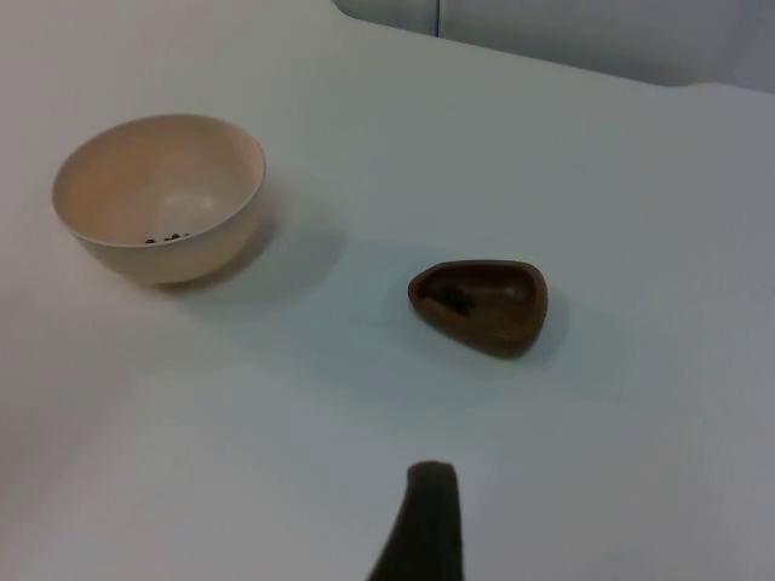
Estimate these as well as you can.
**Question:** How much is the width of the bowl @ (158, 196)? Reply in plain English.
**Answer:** Approximately 13.7 cm.

